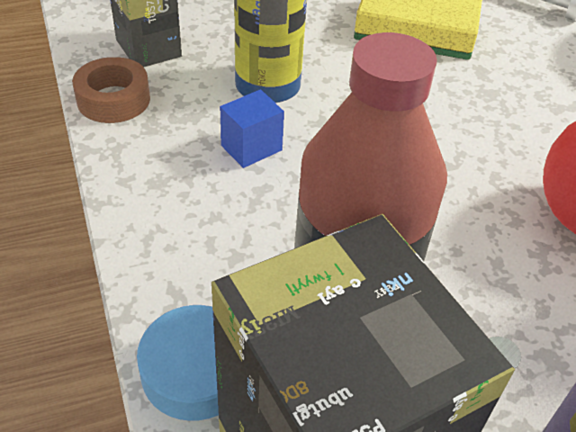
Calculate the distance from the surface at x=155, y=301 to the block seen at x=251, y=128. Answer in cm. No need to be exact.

About 13 cm.

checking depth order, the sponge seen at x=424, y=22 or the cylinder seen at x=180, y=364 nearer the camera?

The cylinder is the nearer one.

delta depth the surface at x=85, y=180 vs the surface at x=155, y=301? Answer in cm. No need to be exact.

6 cm more distance.

